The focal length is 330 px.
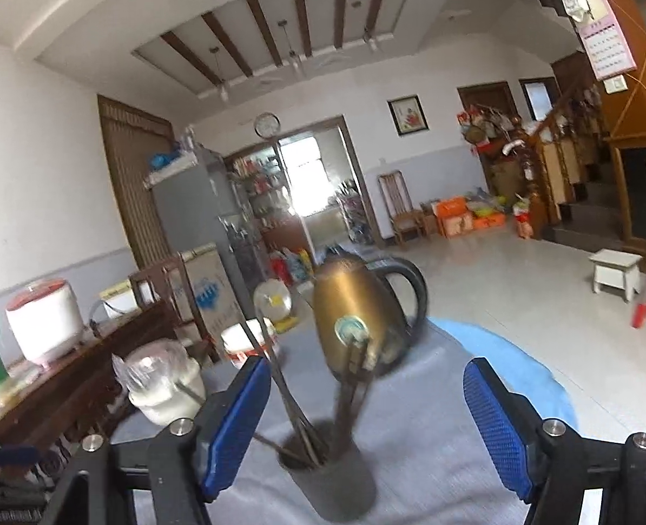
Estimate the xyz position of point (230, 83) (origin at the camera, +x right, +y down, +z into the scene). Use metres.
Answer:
(-1.228, -2.245, 3.657)

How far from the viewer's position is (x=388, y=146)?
452.6 cm

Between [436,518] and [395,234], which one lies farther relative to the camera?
[395,234]

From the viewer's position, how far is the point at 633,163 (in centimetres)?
125.3

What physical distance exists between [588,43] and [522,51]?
4.09m

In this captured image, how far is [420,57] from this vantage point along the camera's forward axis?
4194 mm

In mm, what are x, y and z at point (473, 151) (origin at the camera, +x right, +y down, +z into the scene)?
(2239, -1712, 4472)

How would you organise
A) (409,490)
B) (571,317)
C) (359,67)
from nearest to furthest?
(409,490)
(571,317)
(359,67)

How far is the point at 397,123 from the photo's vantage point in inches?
175.24

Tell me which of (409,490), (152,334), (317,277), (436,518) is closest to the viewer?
(436,518)

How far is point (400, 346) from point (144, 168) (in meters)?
3.28

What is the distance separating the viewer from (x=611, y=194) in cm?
191.9

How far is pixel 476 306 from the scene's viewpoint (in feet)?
6.45

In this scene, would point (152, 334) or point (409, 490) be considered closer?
point (409, 490)

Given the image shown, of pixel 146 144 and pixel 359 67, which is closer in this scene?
pixel 146 144

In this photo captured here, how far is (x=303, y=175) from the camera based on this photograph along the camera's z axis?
191.79 inches

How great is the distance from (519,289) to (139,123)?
3.83 meters

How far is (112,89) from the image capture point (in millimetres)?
2389

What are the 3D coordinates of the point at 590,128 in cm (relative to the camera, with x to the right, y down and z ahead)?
(265.3, -141.6, 235.5)

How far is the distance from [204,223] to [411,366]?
2790mm

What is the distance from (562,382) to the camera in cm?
99.6

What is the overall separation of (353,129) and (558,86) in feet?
12.32

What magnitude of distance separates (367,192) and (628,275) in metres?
3.77
